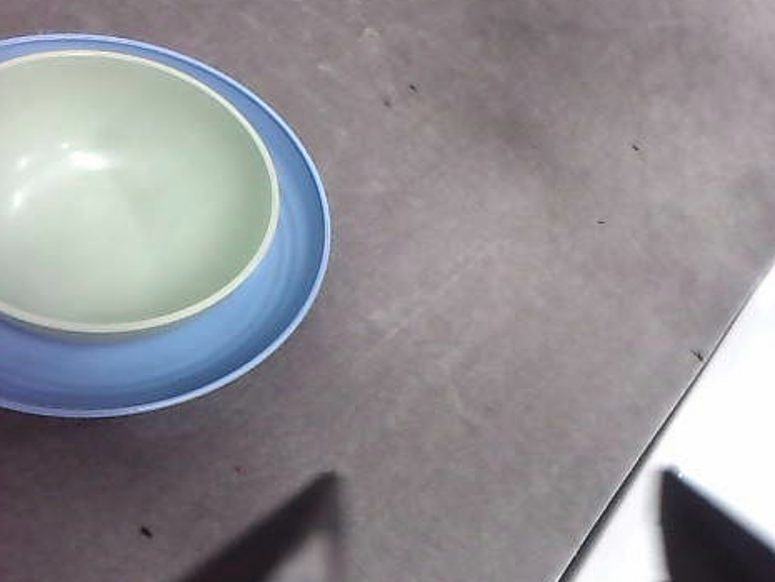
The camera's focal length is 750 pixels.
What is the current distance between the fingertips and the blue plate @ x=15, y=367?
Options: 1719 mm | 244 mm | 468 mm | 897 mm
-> 244 mm
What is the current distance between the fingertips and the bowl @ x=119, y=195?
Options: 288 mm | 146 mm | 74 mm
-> 288 mm
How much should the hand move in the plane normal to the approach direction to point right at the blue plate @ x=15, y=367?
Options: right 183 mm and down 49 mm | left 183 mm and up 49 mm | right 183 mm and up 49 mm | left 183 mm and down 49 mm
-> left 183 mm and down 49 mm
